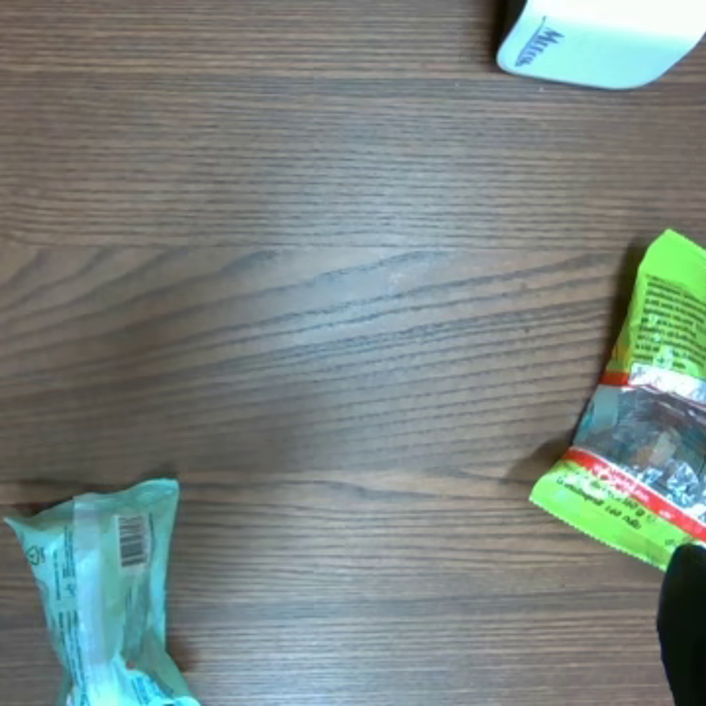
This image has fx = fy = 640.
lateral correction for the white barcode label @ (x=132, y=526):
left by 9.2 cm
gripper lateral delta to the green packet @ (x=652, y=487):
right by 17.0 cm
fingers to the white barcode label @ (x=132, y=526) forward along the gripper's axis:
17.6 cm
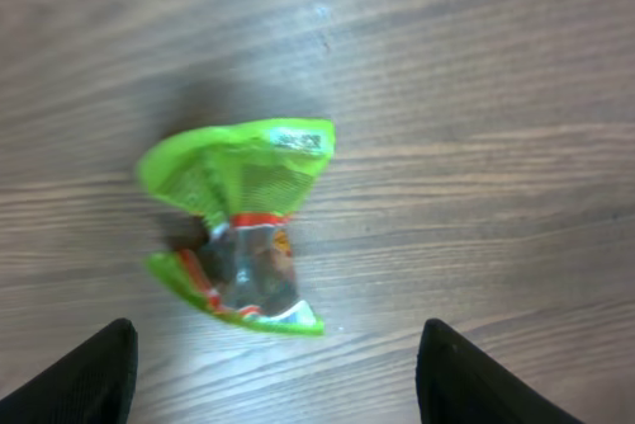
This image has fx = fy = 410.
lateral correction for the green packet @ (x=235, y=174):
left by 2.4 cm
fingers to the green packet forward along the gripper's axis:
18.2 cm
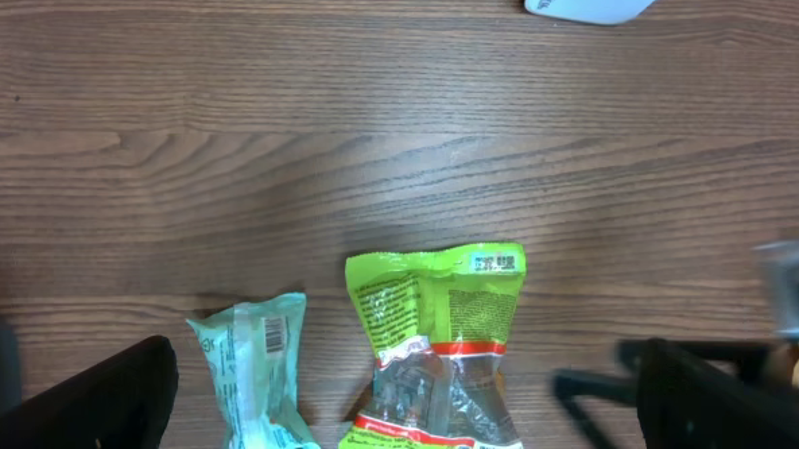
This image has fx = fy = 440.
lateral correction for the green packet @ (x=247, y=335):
left by 10.8 cm
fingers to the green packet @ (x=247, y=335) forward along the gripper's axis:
16.7 cm
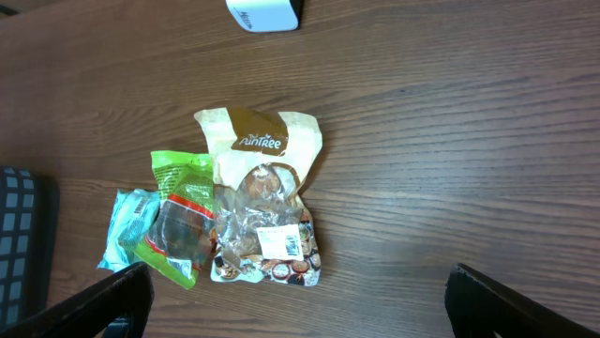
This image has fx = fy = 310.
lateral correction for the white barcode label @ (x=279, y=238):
left by 2.0 cm
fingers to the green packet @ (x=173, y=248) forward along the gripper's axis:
22.2 cm
